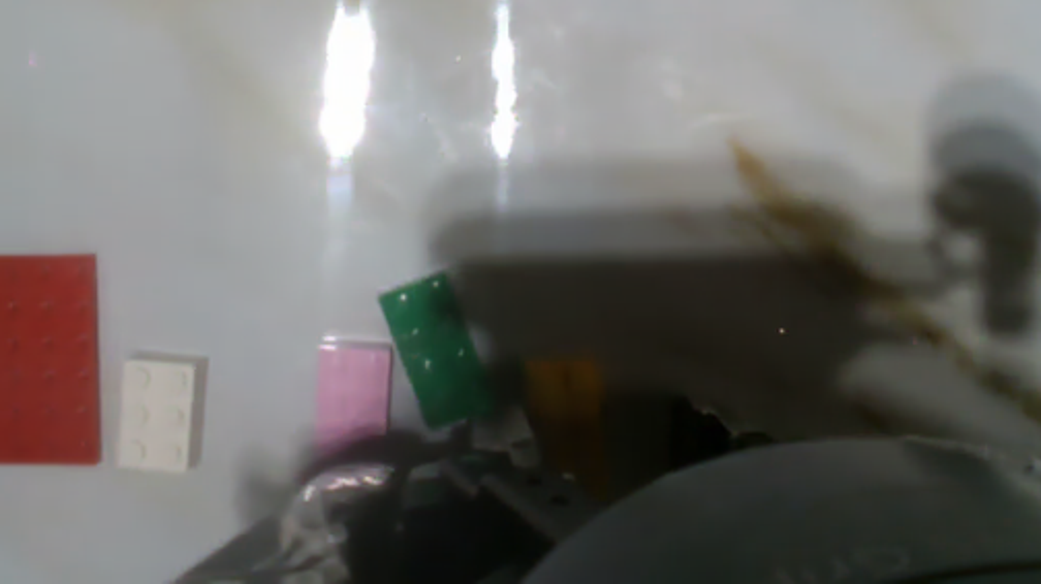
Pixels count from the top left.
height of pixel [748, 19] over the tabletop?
0.0 inches
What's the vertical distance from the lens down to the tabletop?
8.3 inches
